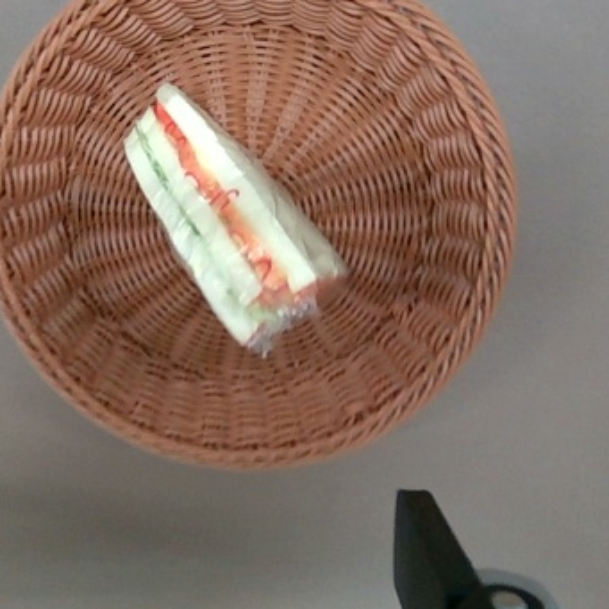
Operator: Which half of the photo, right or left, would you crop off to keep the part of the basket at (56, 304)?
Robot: Right
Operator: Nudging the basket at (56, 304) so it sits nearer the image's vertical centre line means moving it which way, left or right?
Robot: Right
